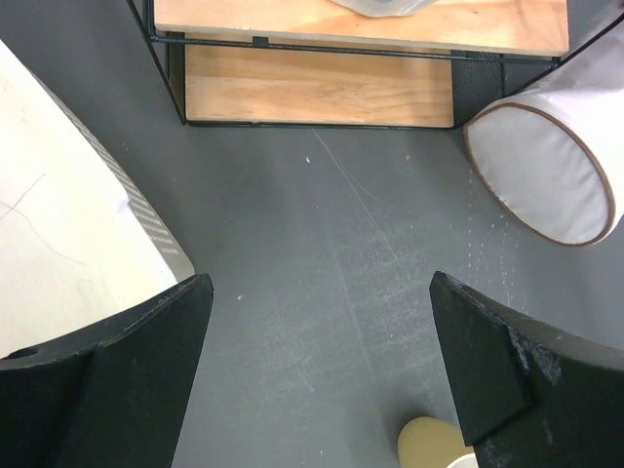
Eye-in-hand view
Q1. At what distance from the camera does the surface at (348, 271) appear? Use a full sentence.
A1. The surface at (348, 271) is at a depth of 41.1 cm.

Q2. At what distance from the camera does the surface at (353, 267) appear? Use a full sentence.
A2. The surface at (353, 267) is at a depth of 41.2 cm.

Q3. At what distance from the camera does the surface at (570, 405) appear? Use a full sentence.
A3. The surface at (570, 405) is at a depth of 6.5 cm.

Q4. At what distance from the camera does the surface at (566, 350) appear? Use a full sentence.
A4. The surface at (566, 350) is at a depth of 7.4 cm.

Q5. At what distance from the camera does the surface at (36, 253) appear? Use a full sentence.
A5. The surface at (36, 253) is at a depth of 34.9 cm.

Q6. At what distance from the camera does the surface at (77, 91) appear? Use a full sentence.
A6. The surface at (77, 91) is at a depth of 36.8 cm.

